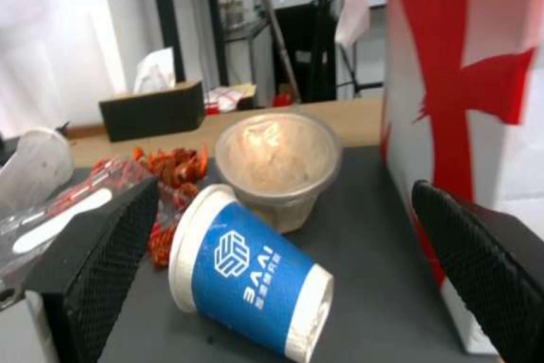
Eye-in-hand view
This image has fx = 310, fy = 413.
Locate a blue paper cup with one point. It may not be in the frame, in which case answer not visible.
(x=252, y=273)
